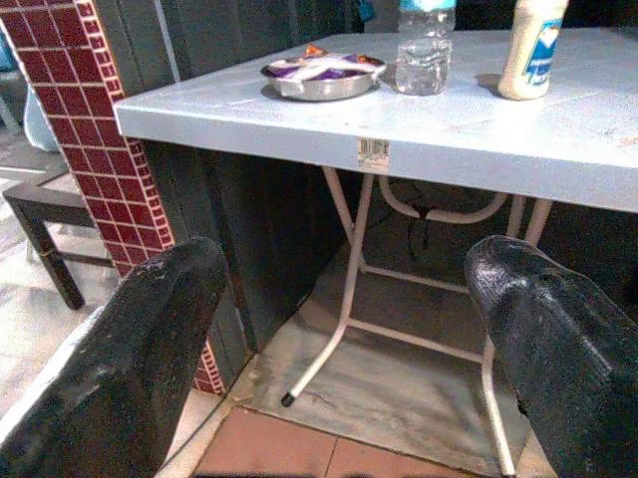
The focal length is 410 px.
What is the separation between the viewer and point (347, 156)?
1.392 feet

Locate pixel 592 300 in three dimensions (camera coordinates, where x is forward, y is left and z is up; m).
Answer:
(0.068, -0.045, -0.010)

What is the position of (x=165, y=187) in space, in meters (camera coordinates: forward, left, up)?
(0.694, 0.267, 0.087)

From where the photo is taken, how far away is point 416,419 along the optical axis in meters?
0.909

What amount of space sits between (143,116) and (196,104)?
0.071 m

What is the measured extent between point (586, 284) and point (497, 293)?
18 millimetres

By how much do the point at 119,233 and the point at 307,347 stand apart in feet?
1.862

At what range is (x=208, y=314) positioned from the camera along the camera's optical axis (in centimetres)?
9.0

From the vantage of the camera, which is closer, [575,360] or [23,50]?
[575,360]

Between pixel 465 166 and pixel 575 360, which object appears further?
pixel 465 166

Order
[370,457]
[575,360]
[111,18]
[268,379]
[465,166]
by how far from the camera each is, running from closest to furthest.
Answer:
[575,360] < [465,166] < [111,18] < [370,457] < [268,379]

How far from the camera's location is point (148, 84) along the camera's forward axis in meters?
0.621

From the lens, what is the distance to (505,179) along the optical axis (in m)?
0.365

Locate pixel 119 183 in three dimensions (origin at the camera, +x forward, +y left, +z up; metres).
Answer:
(0.674, 0.338, 0.091)

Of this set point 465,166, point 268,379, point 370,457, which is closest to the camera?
point 465,166

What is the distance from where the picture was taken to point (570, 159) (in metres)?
0.334

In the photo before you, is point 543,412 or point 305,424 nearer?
point 543,412

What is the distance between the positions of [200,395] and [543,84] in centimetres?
94.4

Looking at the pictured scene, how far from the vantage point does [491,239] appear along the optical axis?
9.7 cm

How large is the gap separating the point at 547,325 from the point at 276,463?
920 millimetres

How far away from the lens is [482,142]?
1.198ft

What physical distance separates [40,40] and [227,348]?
2.276 ft

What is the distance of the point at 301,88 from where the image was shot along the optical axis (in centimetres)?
48.9
